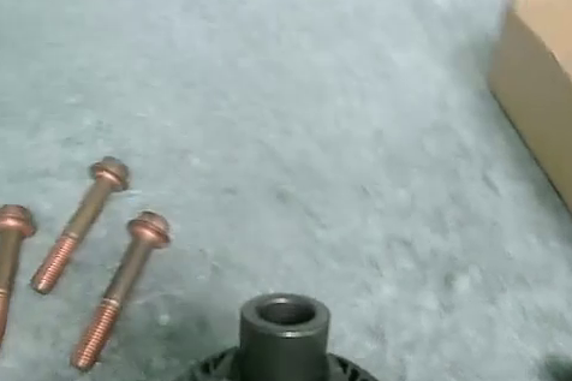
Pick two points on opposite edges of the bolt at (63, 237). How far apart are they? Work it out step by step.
True span ≈ 7.3 cm
Endpoints: (31, 281), (120, 161)
Span in the image = sqrt((120 - 31)^2 + (281 - 161)^2) = 149 px
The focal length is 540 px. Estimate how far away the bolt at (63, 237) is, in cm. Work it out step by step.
Distance from the camera = focal length * true span / span in the image = 540 * 7.3 / 149 = 26.5 cm
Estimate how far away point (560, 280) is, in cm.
23.3
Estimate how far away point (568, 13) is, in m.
0.281
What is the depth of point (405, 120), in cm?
29.8
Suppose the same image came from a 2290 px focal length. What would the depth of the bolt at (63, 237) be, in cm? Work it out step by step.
Distance from the camera = focal length * true span / span in the image = 2290 * 7.3 / 149 = 112.2 cm
